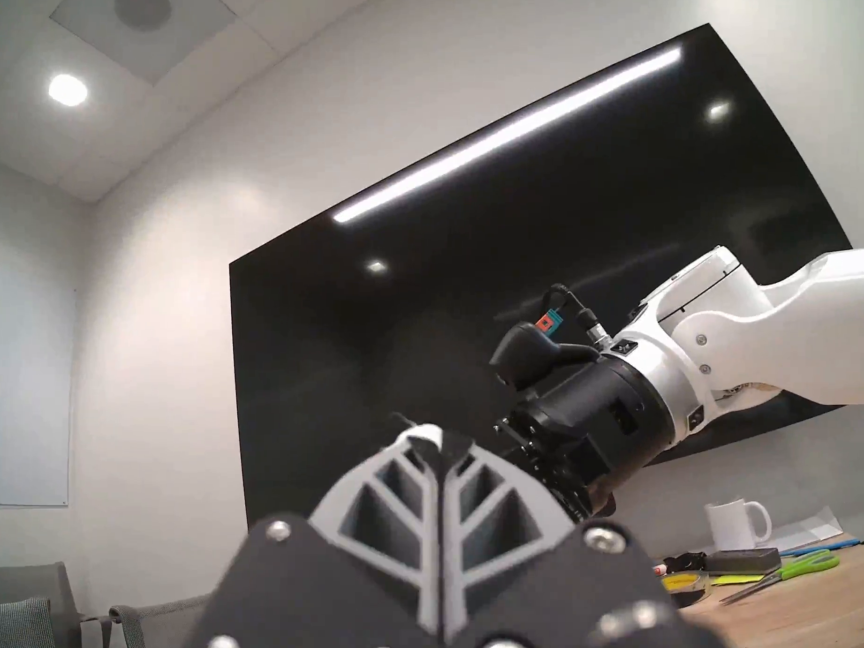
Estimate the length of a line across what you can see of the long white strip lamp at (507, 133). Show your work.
Actual size ≈ 106.4 cm
Opposite edges: (334, 219), (680, 49)
Size in pixels = √((680 − 334)² + (219 − 49)²) = 386 px
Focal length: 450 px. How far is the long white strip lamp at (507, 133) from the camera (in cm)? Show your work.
Depth = focal length × actual size / size in pixels = 450 × 106.4 / 386 = 124.0 cm
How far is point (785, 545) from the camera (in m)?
0.716
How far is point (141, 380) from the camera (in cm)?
188.7
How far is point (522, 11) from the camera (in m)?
1.454
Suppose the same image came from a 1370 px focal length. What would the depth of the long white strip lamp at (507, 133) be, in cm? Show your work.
Depth = focal length × actual size / size in pixels = 1370 × 106.4 / 386 = 377.6 cm
